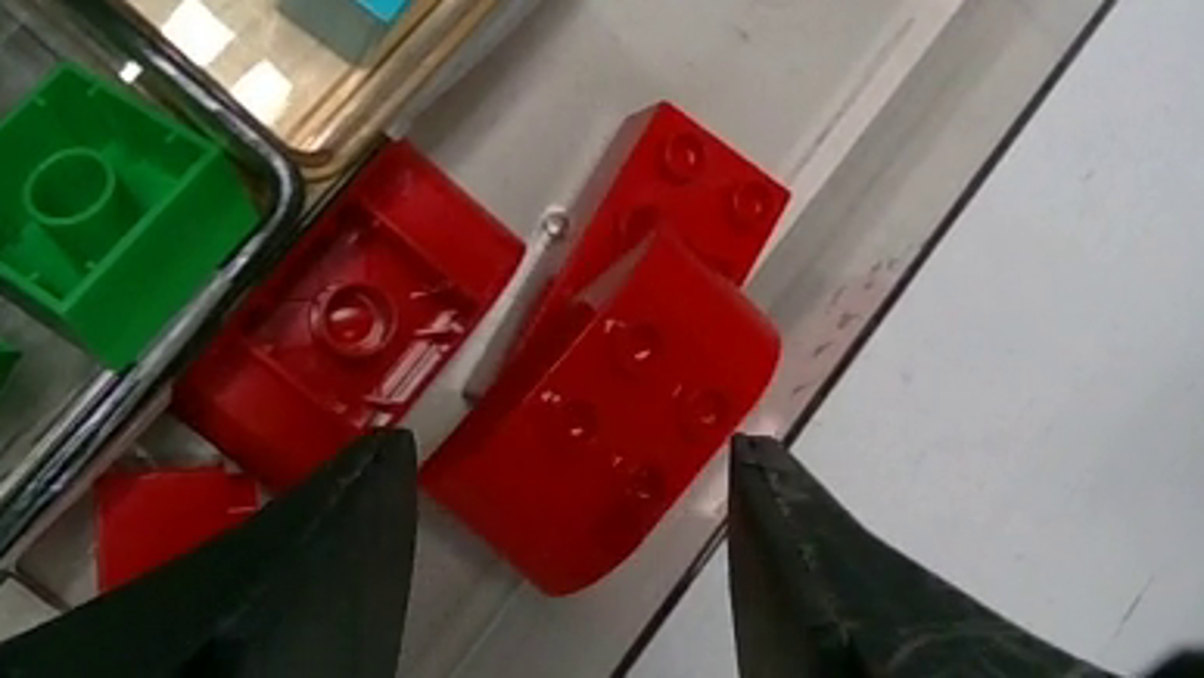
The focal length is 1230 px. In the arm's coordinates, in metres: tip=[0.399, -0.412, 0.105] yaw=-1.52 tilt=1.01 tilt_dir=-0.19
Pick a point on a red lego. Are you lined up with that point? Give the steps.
Red lego: at (639, 374)
Where the gripper would land if lowered vertically: (480, 452)
Offset right in the image ≈ 0.026 m
Offset up in the image ≈ 0.012 m
Image right, in the arm's axes = (cos(yaw), sin(yaw)) = (cos(-1.52), sin(-1.52)) = (0.051, -0.999)
Image up, in the arm's axes = (-sin(yaw), cos(yaw)) = (0.999, 0.051)
Move = offset right * image right + offset up * image up = 0.026 * (0.051, -0.999) + 0.012 * (0.999, 0.051) = (0.013, -0.025) m
Target = tip + move = (0.399, -0.412) + (0.013, -0.025) = (0.412, -0.437) m
Distance to move = sqrt(0.013^2 + (-0.025)^2) = 0.028 m
Lined up (within 0.02 m)? 0.028 >= 0.02, so no
